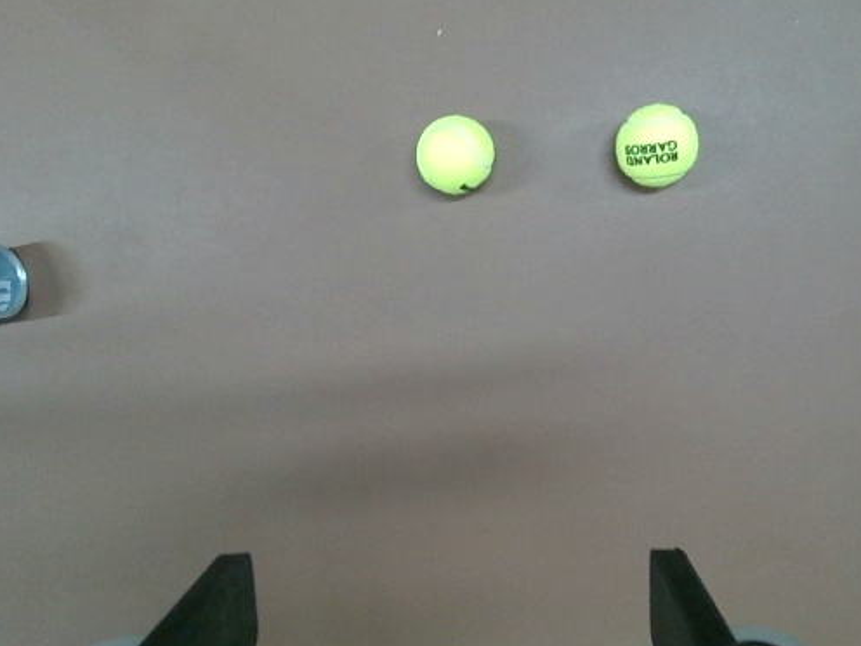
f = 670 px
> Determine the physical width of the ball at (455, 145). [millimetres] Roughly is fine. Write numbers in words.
Sixty-seven millimetres
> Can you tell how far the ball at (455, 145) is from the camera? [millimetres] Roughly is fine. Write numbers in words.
Five hundred sixty-one millimetres
